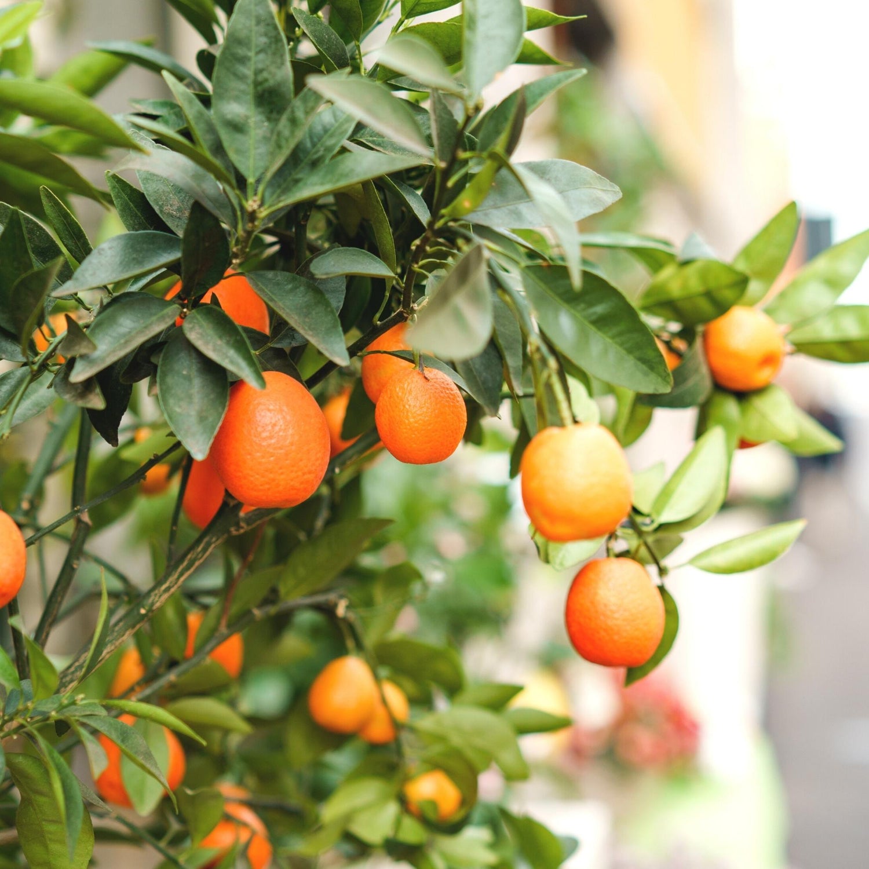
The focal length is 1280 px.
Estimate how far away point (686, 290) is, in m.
0.633
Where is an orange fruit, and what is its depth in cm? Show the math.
Position in the image: (271, 442)
Opposite edges: (267, 505), (276, 371)
Size in the image = sqrt((276 - 267)**2 + (505 - 371)**2) = 134 px
True size ~ 4.9 cm
Distance from the camera = focal length * true size / size in the image = 1280 * 4.9 / 134 = 46.8 cm
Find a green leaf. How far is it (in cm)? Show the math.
Position in the image: (597, 328)
Opposite edges: (524, 269), (668, 389)
Size in the image = sqrt((668 - 524)**2 + (389 - 269)**2) = 187 px
True size ~ 6.8 cm
Distance from the camera = focal length * true size / size in the image = 1280 * 6.8 / 187 = 46.5 cm
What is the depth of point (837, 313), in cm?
66.0
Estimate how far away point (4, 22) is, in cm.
62.0
